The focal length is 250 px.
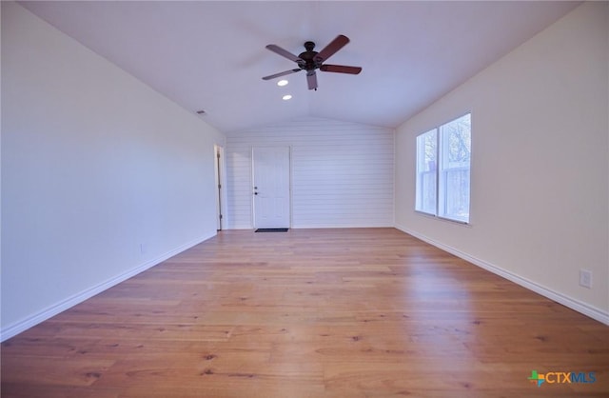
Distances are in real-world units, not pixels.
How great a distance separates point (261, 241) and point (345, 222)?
7.53ft

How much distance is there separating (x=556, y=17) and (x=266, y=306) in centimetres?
338

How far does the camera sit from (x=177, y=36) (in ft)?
7.73

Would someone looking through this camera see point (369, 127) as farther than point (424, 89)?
Yes

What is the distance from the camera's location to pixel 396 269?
3.03 m

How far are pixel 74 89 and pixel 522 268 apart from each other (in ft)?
14.8

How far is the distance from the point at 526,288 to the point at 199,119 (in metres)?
5.27

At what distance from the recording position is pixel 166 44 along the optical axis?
2.44 metres

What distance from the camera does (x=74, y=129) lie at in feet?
7.18

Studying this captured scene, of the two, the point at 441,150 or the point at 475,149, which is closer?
the point at 475,149

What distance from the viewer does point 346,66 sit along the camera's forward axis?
116 inches

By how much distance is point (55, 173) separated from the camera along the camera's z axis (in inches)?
79.3

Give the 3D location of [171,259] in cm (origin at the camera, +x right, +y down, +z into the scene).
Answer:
(-191, 87, 359)

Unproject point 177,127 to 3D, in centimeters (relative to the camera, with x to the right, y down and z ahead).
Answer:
(-201, -113, 395)

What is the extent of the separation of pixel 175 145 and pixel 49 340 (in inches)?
113

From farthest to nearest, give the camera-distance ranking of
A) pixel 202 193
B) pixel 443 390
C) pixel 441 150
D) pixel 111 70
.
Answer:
pixel 202 193 > pixel 441 150 > pixel 111 70 > pixel 443 390

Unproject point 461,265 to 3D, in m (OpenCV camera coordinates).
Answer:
(1.98, 0.84, 3.16)

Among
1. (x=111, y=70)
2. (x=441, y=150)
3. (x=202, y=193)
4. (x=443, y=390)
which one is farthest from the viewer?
(x=202, y=193)

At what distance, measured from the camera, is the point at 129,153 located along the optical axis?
287cm

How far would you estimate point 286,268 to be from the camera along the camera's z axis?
10.3 feet

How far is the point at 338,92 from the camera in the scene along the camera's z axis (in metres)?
4.30

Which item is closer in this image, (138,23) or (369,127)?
(138,23)

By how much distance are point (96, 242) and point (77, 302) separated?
21.1 inches
